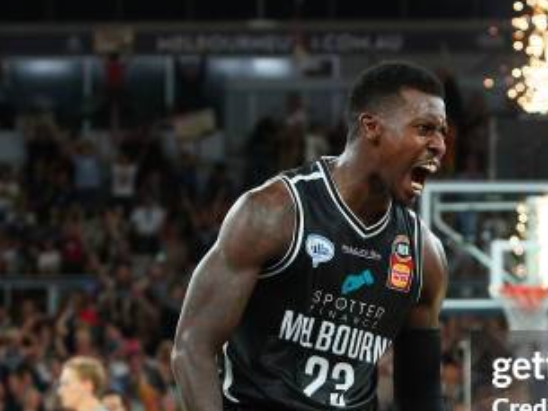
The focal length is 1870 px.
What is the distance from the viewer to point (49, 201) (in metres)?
25.0

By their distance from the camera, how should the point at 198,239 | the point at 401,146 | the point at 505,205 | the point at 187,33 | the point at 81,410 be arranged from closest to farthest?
the point at 401,146 → the point at 81,410 → the point at 505,205 → the point at 198,239 → the point at 187,33

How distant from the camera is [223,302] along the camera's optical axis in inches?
204

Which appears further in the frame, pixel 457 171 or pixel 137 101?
pixel 137 101

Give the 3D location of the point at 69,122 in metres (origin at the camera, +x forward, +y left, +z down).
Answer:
(28.15, 3.05, -1.23)

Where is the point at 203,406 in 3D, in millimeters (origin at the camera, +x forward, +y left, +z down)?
(5104, 192, 550)

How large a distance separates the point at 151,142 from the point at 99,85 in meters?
3.33

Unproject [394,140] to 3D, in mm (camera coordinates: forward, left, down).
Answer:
(5325, -343, -185)

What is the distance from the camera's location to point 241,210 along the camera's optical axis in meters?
5.26

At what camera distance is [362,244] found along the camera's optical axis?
541 centimetres

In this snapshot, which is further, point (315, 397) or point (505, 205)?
point (505, 205)

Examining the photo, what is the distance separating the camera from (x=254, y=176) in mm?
24962

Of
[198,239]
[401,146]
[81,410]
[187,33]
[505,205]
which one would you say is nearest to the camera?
[401,146]

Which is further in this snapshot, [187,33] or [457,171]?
[187,33]

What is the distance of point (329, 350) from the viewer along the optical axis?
539 centimetres

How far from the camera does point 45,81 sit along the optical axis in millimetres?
29518

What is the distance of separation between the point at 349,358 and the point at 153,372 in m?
13.0

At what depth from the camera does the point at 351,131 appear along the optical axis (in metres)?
5.45

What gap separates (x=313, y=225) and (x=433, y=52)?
878 inches

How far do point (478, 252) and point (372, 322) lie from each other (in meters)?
10.6

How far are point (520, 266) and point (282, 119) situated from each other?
35.4 ft

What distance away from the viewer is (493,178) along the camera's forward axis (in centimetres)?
1585

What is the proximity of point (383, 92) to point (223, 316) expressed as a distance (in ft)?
2.64
